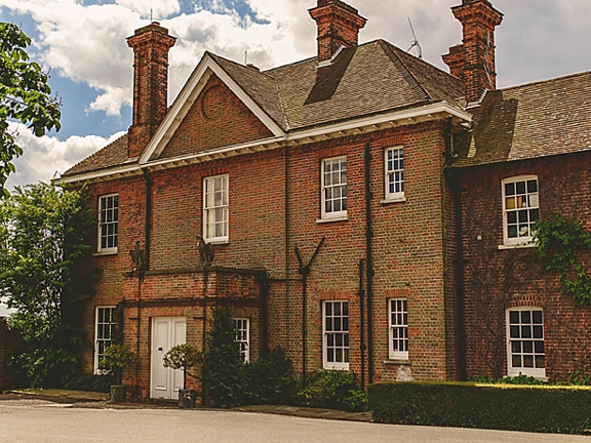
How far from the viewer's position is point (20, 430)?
15.9m

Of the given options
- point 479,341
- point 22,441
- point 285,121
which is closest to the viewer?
point 22,441

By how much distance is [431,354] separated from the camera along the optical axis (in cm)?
2024

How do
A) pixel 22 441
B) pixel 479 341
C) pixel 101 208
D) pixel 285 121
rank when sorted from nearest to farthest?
pixel 22 441 → pixel 479 341 → pixel 285 121 → pixel 101 208

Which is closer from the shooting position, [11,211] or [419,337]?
[419,337]

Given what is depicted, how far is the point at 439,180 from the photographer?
2078 centimetres

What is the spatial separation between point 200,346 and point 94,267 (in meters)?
7.89

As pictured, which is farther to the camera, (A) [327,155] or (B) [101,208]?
(B) [101,208]

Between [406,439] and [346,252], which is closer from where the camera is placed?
[406,439]

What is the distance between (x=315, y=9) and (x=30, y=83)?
57.9 ft

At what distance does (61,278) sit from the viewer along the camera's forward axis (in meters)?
27.9

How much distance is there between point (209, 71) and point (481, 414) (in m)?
13.5

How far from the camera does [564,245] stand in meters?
19.3

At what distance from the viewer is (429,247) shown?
20.7 meters

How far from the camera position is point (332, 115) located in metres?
23.3

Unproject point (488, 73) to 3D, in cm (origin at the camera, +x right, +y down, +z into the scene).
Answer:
(559, -429, 2470)

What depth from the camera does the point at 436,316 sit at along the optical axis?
2028 cm

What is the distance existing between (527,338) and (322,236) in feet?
19.3

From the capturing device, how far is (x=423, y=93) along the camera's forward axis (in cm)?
2166

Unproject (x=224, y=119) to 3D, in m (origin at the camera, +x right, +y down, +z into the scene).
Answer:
(-2.13, -3.05, 25.05)

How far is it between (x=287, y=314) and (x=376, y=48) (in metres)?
8.42

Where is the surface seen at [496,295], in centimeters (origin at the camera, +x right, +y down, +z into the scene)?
(478, 177, 2034)

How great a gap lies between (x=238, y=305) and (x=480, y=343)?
636 cm
